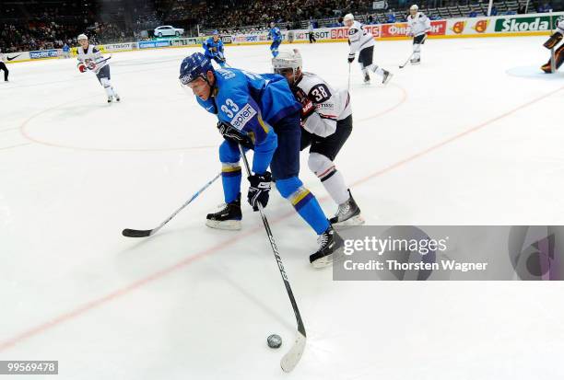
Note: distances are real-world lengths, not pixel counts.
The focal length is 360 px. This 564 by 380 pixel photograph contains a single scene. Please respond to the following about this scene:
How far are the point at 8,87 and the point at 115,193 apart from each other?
10411 millimetres

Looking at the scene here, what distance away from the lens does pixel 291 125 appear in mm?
2137

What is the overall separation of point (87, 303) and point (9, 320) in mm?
380

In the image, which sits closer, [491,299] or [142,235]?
[491,299]

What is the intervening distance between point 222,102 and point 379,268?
1324 mm

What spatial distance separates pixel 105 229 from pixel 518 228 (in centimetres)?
297

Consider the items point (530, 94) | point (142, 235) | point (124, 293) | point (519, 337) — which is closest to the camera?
point (519, 337)

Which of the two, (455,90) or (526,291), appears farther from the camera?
(455,90)

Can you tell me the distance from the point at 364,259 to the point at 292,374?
0.94 m

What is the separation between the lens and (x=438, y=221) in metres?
2.63

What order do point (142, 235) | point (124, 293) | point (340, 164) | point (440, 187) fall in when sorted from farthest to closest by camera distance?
1. point (340, 164)
2. point (440, 187)
3. point (142, 235)
4. point (124, 293)

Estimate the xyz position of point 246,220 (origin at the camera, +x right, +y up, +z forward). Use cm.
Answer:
(-28, -24, 282)

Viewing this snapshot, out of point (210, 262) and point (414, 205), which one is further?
point (414, 205)

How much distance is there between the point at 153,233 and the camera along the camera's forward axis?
8.71ft

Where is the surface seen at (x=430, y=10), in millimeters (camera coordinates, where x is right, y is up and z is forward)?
(7354, 8880, 17938)

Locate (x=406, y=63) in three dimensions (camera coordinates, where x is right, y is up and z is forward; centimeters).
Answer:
(311, 316, 903)

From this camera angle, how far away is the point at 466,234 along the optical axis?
8.04ft

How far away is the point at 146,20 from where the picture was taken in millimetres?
36125

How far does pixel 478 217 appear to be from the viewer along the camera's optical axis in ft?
8.62

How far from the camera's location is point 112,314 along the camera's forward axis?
1.92m

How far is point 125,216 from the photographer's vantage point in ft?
9.62

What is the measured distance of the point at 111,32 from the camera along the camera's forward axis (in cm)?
3344

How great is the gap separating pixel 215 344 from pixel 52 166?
3385 millimetres
